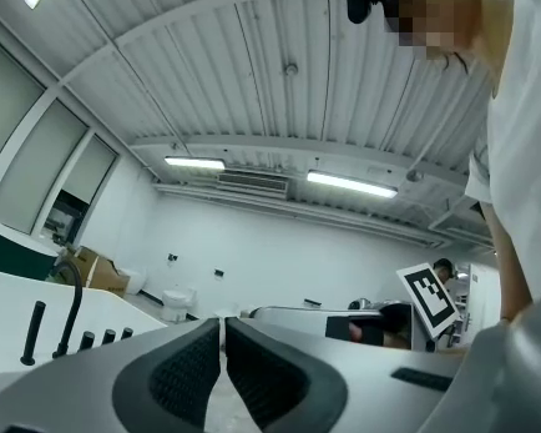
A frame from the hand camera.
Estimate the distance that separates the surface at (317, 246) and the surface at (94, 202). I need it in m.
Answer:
Just about 4.26 meters.
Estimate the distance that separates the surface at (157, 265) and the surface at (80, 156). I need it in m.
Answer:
Just about 2.69 meters.
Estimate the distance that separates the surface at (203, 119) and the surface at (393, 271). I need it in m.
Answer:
Just about 3.96 meters.
